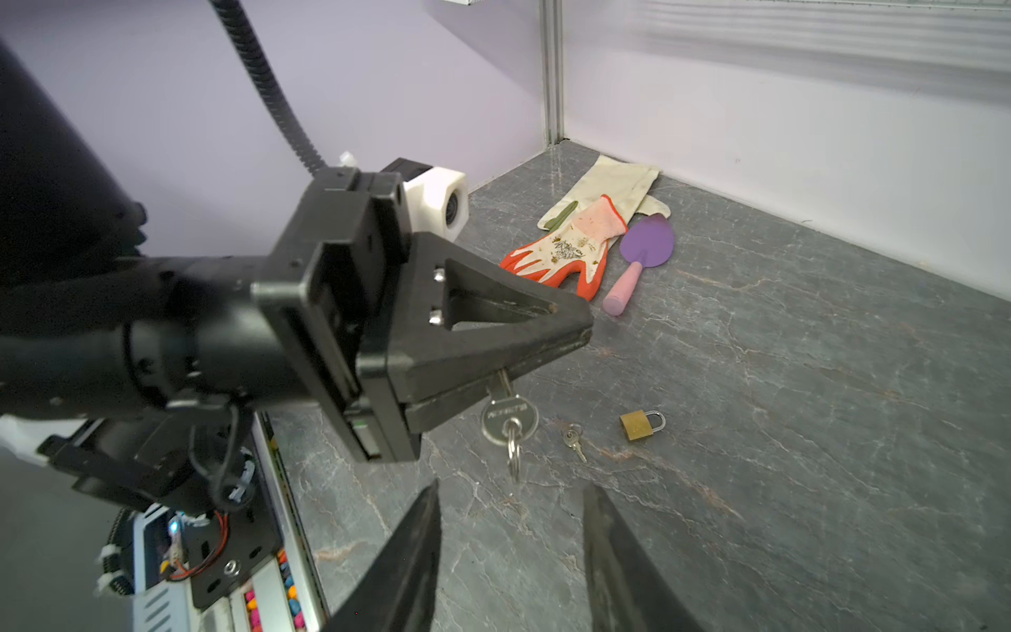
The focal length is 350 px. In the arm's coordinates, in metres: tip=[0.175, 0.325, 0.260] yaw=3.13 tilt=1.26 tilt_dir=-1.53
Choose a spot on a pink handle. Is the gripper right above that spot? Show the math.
Pink handle: at (619, 295)
Where the gripper would land: (561, 620)
Error right in the image ≈ 0.102 m
Error up in the image ≈ 0.274 m
Image right, in the arm's axes = (cos(yaw), sin(yaw)) = (cos(3.13), sin(3.13)) = (-1.000, 0.012)
Image up, in the arm's axes = (-sin(yaw), cos(yaw)) = (-0.012, -1.000)
Move = error right * image right + error up * image up = 0.102 * (-1.000, 0.012) + 0.274 * (-0.012, -1.000) = (-0.105, -0.273) m
New position = tip + move = (0.175, 0.325) + (-0.105, -0.273) = (0.070, 0.052) m
Length of the move = sqrt((-0.105)^2 + (-0.273)^2) = 0.292 m
Lined up (within 0.02 m)? 0.292 >= 0.02, so no
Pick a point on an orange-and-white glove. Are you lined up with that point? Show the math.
Orange-and-white glove: at (570, 251)
Where the gripper would land: (561, 620)
Error right in the image ≈ 0.057 m
Error up in the image ≈ 0.384 m
Image right, in the arm's axes = (cos(yaw), sin(yaw)) = (cos(3.13), sin(3.13)) = (-1.000, 0.012)
Image up, in the arm's axes = (-sin(yaw), cos(yaw)) = (-0.012, -1.000)
Move = error right * image right + error up * image up = 0.057 * (-1.000, 0.012) + 0.384 * (-0.012, -1.000) = (-0.062, -0.383) m
New position = tip + move = (0.175, 0.325) + (-0.062, -0.383) = (0.113, -0.058) m
Length of the move = sqrt((-0.062)^2 + (-0.383)^2) = 0.388 m
Lined up (within 0.02 m)? 0.388 >= 0.02, so no
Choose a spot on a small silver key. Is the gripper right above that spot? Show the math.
Small silver key: at (574, 431)
Where the gripper would land: (561, 620)
Error right in the image ≈ 0.028 m
Error up in the image ≈ 0.138 m
Image right, in the arm's axes = (cos(yaw), sin(yaw)) = (cos(3.13), sin(3.13)) = (-1.000, 0.012)
Image up, in the arm's axes = (-sin(yaw), cos(yaw)) = (-0.012, -1.000)
Move = error right * image right + error up * image up = 0.028 * (-1.000, 0.012) + 0.138 * (-0.012, -1.000) = (-0.030, -0.138) m
New position = tip + move = (0.175, 0.325) + (-0.030, -0.138) = (0.145, 0.187) m
Length of the move = sqrt((-0.030)^2 + (-0.138)^2) = 0.141 m
Lined up (within 0.02 m)? 0.141 >= 0.02, so no
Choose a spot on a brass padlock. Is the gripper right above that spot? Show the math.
Brass padlock: at (637, 420)
Where the gripper would land: (561, 620)
Error right in the image ≈ 0.091 m
Error up in the image ≈ 0.140 m
Image right, in the arm's axes = (cos(yaw), sin(yaw)) = (cos(3.13), sin(3.13)) = (-1.000, 0.012)
Image up, in the arm's axes = (-sin(yaw), cos(yaw)) = (-0.012, -1.000)
Move = error right * image right + error up * image up = 0.091 * (-1.000, 0.012) + 0.140 * (-0.012, -1.000) = (-0.093, -0.139) m
New position = tip + move = (0.175, 0.325) + (-0.093, -0.139) = (0.082, 0.186) m
Length of the move = sqrt((-0.093)^2 + (-0.139)^2) = 0.167 m
Lined up (within 0.02 m)? 0.167 >= 0.02, so no
